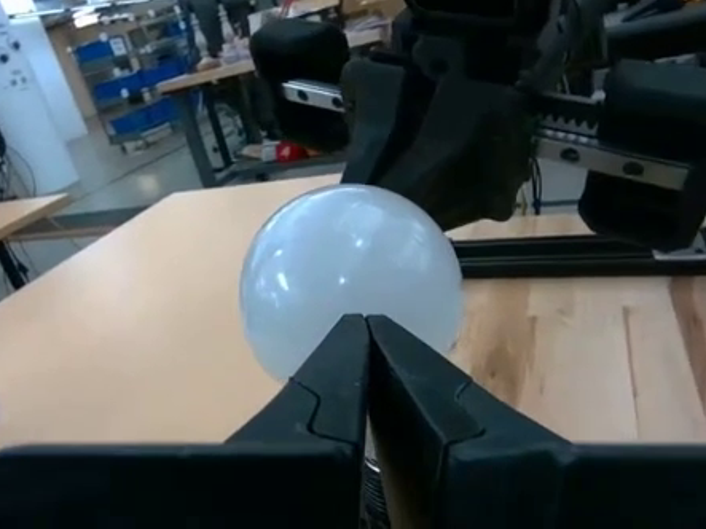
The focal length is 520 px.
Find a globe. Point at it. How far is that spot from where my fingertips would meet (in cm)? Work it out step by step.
Where the fingertips would meet: pixel (366, 337), depth ~ 11.0 cm
Globe: pixel (349, 281), depth ~ 13.2 cm
Ahead = object depth - fingertip depth = 13.2 - 11.0 = 2.2 cm
Right of the fingertips ~ -0.2 cm
Down from the fingertips ~ -1.0 cm
Total distance = sqrt(ahead**2 + right**2 + down**2) = sqrt(2.2**2 + (-0.2)**2 + (-1.0)**2) = 2.4 cm
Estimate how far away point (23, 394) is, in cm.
66.6
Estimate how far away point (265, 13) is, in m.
2.764
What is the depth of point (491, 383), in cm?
48.4
